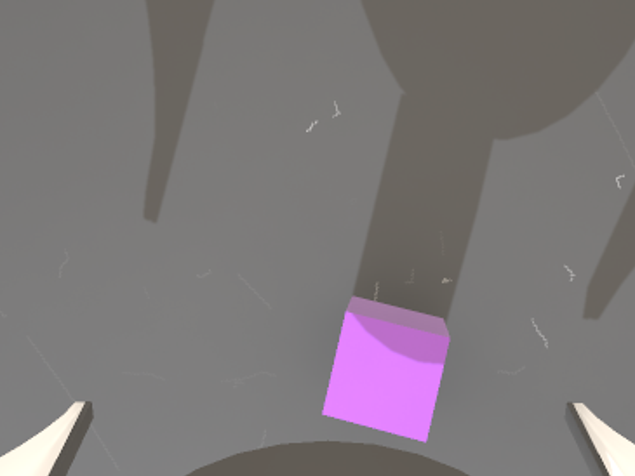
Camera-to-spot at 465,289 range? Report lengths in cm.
18.1 centimetres.

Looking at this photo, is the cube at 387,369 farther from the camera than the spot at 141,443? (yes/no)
No.

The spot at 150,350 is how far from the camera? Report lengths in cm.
19.1 centimetres.

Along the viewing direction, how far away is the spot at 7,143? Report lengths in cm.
19.2 centimetres.

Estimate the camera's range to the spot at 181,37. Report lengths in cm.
18.4 centimetres.

